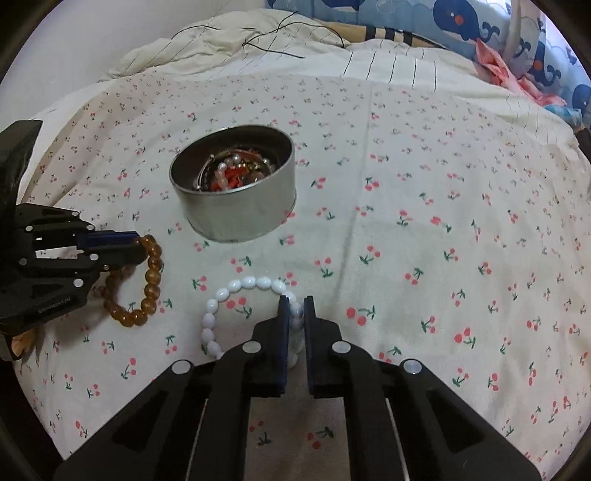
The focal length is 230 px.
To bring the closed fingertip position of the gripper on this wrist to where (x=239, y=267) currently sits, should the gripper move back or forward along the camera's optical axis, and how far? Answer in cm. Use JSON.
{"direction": "forward", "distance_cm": 1.9}

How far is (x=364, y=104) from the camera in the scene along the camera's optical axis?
10.88 inches

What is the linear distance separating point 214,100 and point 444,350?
431mm

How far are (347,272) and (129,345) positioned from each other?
16.0cm

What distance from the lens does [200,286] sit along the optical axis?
0.143 metres

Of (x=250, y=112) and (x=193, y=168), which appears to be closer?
(x=193, y=168)

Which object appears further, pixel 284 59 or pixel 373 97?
pixel 284 59

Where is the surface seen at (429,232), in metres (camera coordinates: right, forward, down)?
(0.095, 0.144, -0.012)

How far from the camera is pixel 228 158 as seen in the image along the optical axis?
18.0 centimetres

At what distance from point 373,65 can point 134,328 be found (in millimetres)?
640

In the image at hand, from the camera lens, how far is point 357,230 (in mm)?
152

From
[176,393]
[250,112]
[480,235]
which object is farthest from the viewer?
[250,112]

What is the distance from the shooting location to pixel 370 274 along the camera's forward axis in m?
0.135

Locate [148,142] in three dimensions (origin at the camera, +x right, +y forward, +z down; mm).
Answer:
(-218, 255, -156)

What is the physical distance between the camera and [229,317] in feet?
0.431

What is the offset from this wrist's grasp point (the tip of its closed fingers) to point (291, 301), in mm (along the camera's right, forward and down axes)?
(-4, 2, -6)

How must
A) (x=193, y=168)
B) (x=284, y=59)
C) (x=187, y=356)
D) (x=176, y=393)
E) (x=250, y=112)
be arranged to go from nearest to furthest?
(x=176, y=393)
(x=187, y=356)
(x=193, y=168)
(x=250, y=112)
(x=284, y=59)

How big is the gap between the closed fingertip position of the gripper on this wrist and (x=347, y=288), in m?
0.032

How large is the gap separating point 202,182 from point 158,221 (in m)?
0.059

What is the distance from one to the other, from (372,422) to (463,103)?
1.680 feet

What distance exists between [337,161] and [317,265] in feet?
0.367

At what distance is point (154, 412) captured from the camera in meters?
0.045

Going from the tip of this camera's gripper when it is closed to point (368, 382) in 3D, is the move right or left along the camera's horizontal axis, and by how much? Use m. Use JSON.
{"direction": "right", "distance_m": 0.021}

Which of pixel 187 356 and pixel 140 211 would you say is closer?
pixel 187 356

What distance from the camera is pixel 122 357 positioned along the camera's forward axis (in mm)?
112

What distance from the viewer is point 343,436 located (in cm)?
8.0

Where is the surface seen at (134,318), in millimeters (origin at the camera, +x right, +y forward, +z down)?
(-116, 128, 50)
